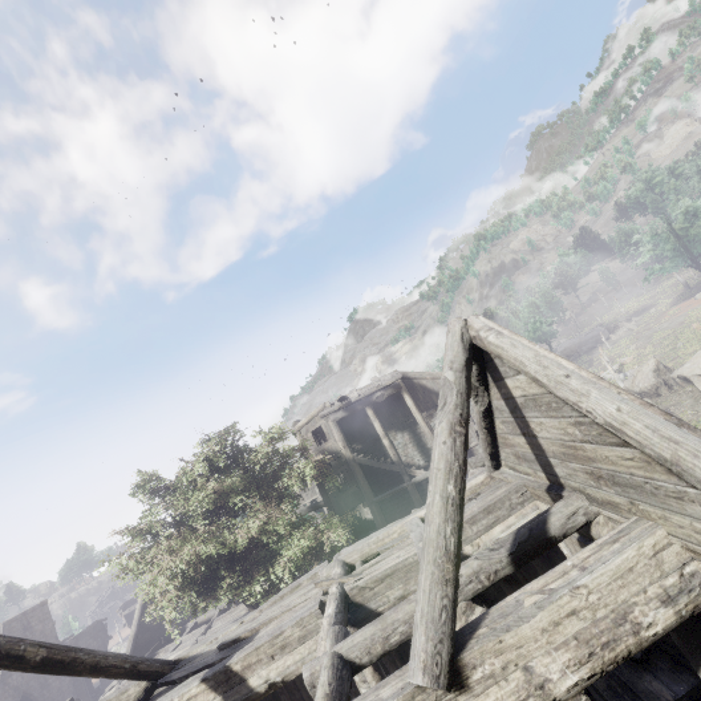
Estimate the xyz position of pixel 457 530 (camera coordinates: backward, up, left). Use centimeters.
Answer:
(-510, -212, -126)

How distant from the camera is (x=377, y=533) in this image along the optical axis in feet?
36.2

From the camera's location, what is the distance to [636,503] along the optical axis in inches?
196

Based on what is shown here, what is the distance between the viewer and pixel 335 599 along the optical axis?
8.19 meters

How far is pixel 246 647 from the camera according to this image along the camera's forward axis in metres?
8.48

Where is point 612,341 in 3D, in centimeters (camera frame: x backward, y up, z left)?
(-5335, 107, -3307)

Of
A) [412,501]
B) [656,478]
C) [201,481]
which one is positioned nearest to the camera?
[656,478]

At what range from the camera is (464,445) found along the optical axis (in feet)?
18.7

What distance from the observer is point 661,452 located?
12.3 feet

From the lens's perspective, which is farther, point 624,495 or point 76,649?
point 76,649

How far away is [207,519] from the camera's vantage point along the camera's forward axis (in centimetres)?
1913

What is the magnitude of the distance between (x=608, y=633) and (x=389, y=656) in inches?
300

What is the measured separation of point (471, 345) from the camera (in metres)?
6.67

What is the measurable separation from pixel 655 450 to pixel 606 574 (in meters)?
1.69

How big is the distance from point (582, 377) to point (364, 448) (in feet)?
74.0

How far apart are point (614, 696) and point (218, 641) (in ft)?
26.8

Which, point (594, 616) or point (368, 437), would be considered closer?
point (594, 616)

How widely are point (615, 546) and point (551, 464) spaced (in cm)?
216

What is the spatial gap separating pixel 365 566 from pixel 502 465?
389cm

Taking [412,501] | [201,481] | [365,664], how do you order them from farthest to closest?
[412,501] > [201,481] > [365,664]

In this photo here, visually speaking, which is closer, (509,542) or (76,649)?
(509,542)

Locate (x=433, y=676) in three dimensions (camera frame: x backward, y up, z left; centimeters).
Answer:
(-432, -321, -82)

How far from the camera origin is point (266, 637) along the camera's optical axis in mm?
8350
